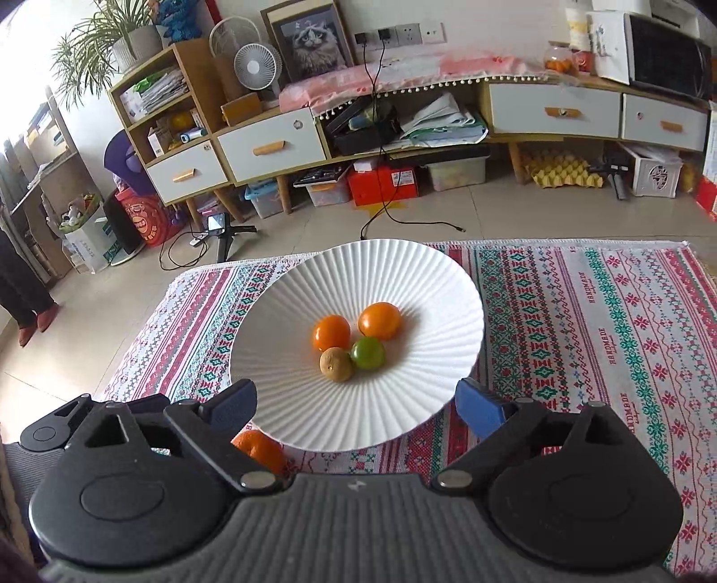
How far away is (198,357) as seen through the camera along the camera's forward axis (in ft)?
1.114

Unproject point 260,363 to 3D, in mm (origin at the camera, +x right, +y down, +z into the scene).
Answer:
(-81, 50, 273)

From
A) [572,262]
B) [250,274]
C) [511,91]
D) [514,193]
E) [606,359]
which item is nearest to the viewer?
[606,359]

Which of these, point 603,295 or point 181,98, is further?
point 181,98

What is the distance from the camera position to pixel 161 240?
1.397 m

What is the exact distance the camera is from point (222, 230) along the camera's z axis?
1.063 m

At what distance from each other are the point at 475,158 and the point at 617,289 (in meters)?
0.886

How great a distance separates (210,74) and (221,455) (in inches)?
52.19

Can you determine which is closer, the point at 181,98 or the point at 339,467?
the point at 339,467

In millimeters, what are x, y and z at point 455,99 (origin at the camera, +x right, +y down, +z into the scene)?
(331, -680, 920)

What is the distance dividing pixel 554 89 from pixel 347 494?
1108 millimetres

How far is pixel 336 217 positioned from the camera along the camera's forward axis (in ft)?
3.703

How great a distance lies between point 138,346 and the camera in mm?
392

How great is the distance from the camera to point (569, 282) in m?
0.281

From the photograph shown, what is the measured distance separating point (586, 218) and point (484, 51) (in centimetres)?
64.9

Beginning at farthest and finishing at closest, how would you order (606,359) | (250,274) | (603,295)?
1. (250,274)
2. (603,295)
3. (606,359)

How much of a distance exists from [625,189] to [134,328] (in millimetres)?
1828

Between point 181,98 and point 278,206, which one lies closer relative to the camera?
point 181,98

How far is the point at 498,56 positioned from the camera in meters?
0.742

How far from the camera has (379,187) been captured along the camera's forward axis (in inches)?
42.47

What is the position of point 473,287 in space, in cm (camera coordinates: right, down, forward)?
(9.1, -1.3, 24.6)

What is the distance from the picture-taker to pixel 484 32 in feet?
2.686

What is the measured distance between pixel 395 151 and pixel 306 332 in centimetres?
86.2
